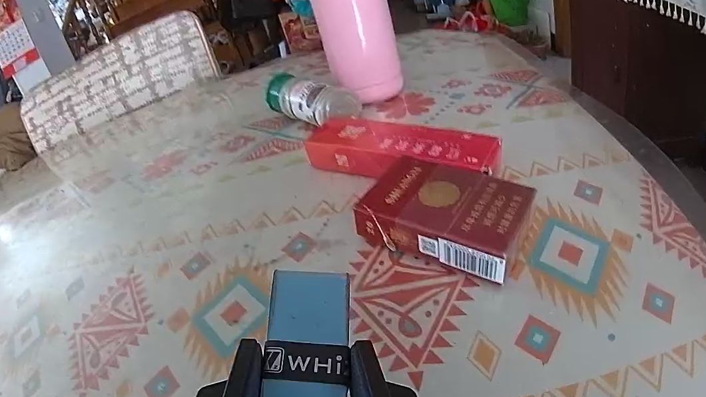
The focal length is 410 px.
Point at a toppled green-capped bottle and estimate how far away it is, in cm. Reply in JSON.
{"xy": [310, 99], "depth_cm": 32.8}
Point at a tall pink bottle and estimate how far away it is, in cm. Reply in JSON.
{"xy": [353, 11], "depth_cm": 30.6}
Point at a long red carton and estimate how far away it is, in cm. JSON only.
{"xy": [401, 148], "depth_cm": 25.0}
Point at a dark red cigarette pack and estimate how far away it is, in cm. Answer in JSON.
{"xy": [443, 211], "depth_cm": 19.8}
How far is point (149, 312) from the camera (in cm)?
24.4
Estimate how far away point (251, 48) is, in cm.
258.7
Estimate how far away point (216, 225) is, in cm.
29.1
